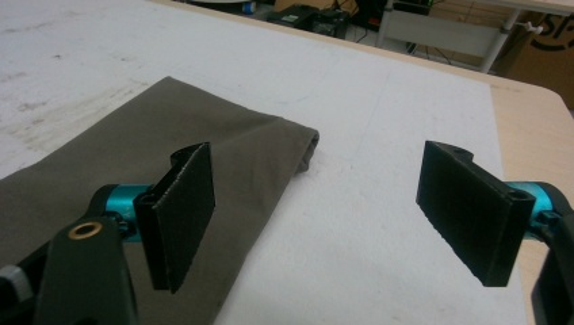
1. Tell me how far it is between the cloth at pixel (x=168, y=136) and the spot at pixel (x=165, y=252).
Approx. 0.198 m.
2. Need to know how much deeper the spot at pixel (x=328, y=267) is than the spot at pixel (x=165, y=252).
Approx. 0.102 m.
3. Tell me if the spot at pixel (x=297, y=164) is beyond 0.16 m from the camera. (Y/N)
Y.
4. Work out which of the spot at pixel (x=467, y=61) and the cloth at pixel (x=168, y=136) is closer to the camera.
The cloth at pixel (x=168, y=136).
5. how far away is the spot at pixel (x=379, y=266) from the camera in this shot
Approx. 0.176 m.
6. depth of the spot at pixel (x=171, y=121) relative to the spot at pixel (x=379, y=287), how much more
Approx. 0.100 m.
7. How far do you reckon the spot at pixel (x=379, y=287) is from the spot at pixel (x=328, y=267)?
Approx. 0.030 m.
